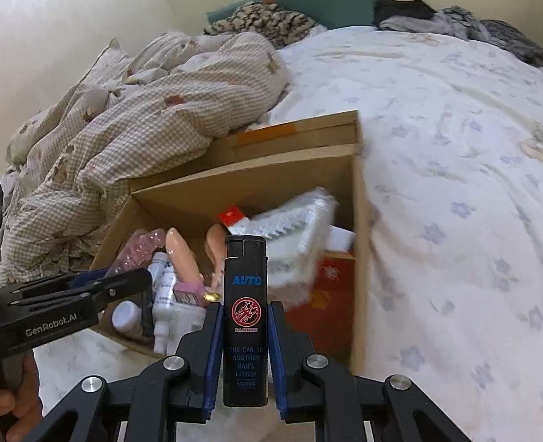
Operator: From the camera, how far is the surface at column 50, row 319? Give it in centimetres. Format: JSON
Robot: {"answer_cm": 9.9}
Operator: Looking at this photo, would you say the surface at column 298, row 165 is nearer to the camera than the surface at column 399, row 119? Format: JSON
Robot: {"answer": true}
Operator: Find the real distance, not the image one, between the surface at column 298, row 165 and the surface at column 263, row 76. Give it in centimetres. Format: JSON
Robot: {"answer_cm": 35.8}
Operator: I need to know: is the surface at column 263, row 76 nearer the camera than the surface at column 182, row 325 is? Format: JSON
Robot: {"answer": false}
Operator: Give me the depth of the surface at column 409, row 233. Give it in centimetres. Format: JSON
Robot: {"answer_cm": 25.6}
Operator: Where along the depth axis is the surface at column 413, row 102, counting from the camera? Give it in centimetres. Format: JSON
Robot: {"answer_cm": 39.7}
